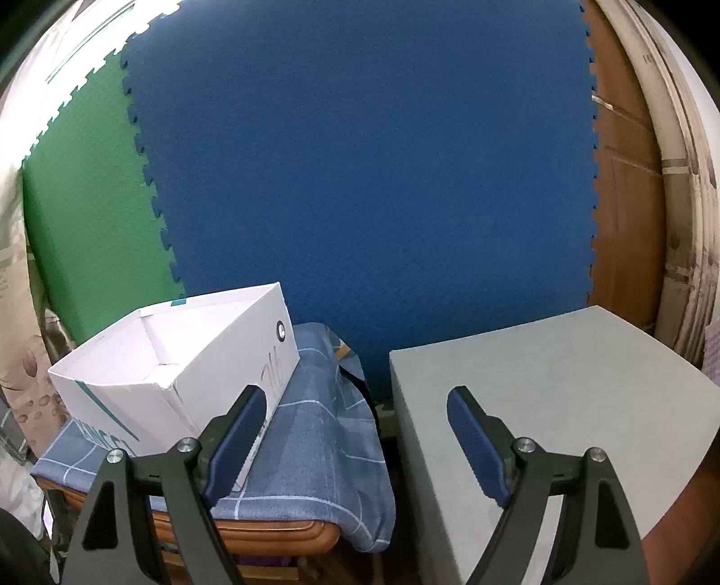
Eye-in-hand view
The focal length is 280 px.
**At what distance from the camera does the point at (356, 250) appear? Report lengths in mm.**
485 mm

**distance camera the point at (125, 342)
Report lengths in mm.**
335 mm

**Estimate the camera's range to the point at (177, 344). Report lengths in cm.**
39.5 cm

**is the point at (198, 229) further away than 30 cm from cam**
yes

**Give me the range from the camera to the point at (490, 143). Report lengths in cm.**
39.9 cm

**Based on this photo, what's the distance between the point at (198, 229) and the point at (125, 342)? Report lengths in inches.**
10.1 in

